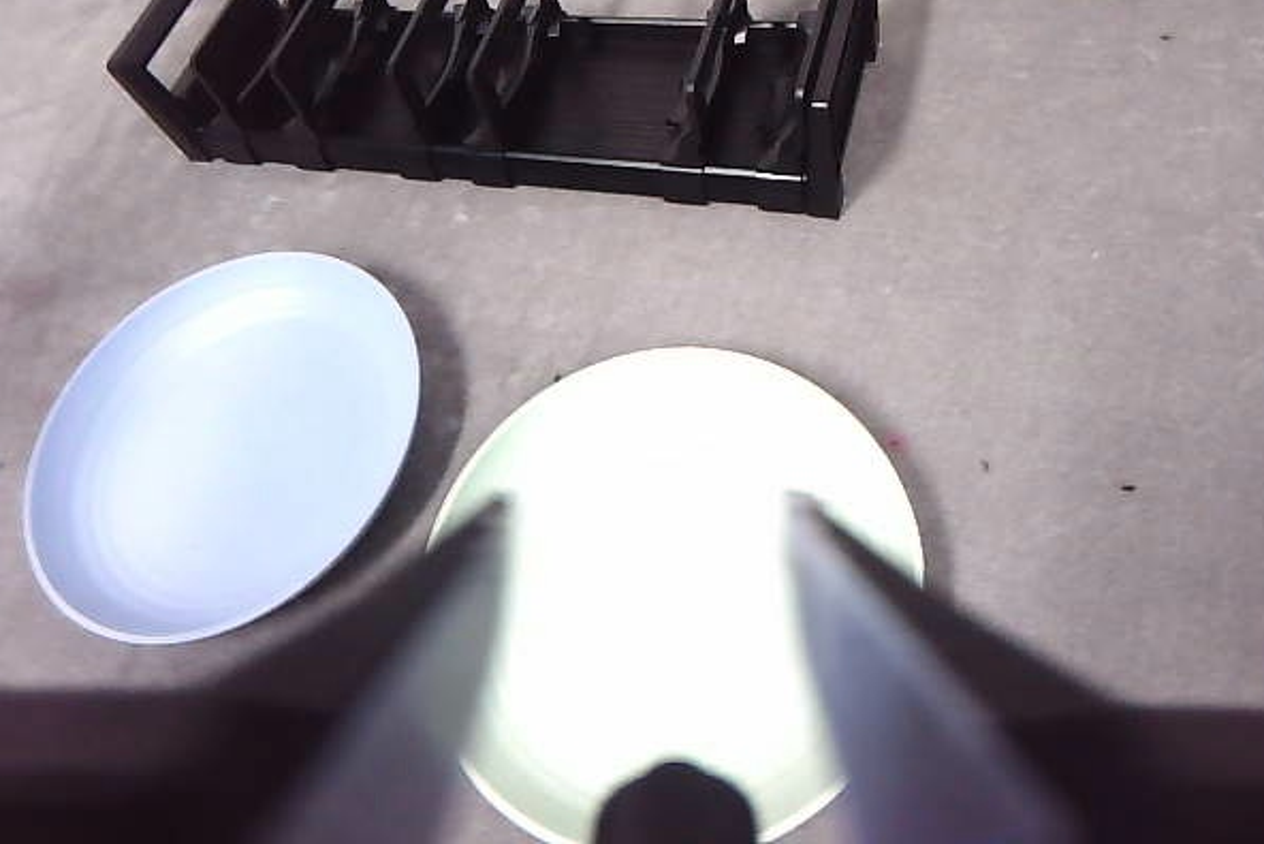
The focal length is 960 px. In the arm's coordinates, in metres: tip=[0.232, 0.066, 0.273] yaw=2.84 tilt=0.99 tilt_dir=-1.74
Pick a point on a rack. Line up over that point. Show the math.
Rack: pixel (724, 105)
Where the gripper would land: (792, 806)
Error right in the image ~ -0.011 m
Error up in the image ~ 0.336 m
Image right, in the arm's axes = (cos(yaw), sin(yaw)) = (cos(2.84), sin(2.84)) = (-0.955, 0.297)
Image up, in the arm's axes = (-sin(yaw), cos(yaw)) = (-0.297, -0.955)
Move = error right * image right + error up * image up = -0.011 * (-0.955, 0.297) + 0.336 * (-0.297, -0.955) = (-0.089, -0.324) m
New position = tip + move = (0.232, 0.066) + (-0.089, -0.324) = (0.143, -0.258) m
Distance to move = sqrt((-0.089)**2 + (-0.324)**2) = 0.336 m
Lined up already (within 0.02 m)? 0.336 >= 0.02, so no
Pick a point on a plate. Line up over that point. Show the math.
Plate: pixel (223, 447)
Where the gripper would land: (792, 806)
Error right in the image ~ -0.271 m
Error up in the image ~ 0.168 m
Image right, in the arm's axes = (cos(yaw), sin(yaw)) = (cos(2.84), sin(2.84)) = (-0.955, 0.297)
Image up, in the arm's axes = (-sin(yaw), cos(yaw)) = (-0.297, -0.955)
Move = error right * image right + error up * image up = -0.271 * (-0.955, 0.297) + 0.168 * (-0.297, -0.955) = (0.209, -0.241) m
New position = tip + move = (0.232, 0.066) + (0.209, -0.241) = (0.441, -0.175) m
Distance to move = sqrt(0.209**2 + (-0.241)**2) = 0.319 m
Lined up already (within 0.02 m)? 0.319 >= 0.02, so no
